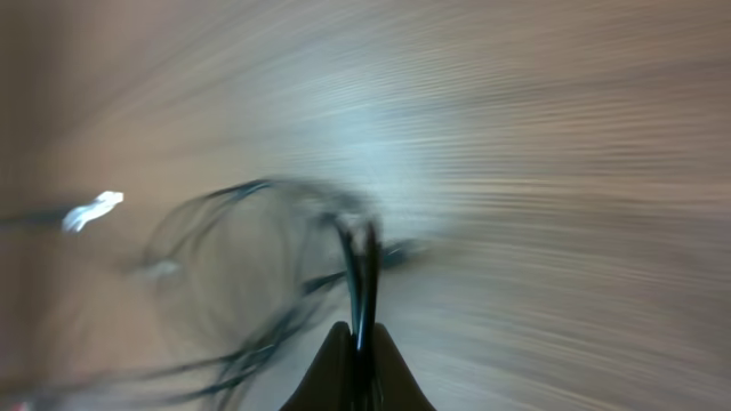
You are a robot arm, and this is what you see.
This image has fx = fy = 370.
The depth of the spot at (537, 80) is 17 cm.
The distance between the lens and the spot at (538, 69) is 17 cm.
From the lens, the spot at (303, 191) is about 28 cm away.
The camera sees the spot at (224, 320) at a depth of 36 cm.
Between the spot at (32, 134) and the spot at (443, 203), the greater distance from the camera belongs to the spot at (32, 134).
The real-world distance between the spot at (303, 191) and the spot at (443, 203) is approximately 12 cm.
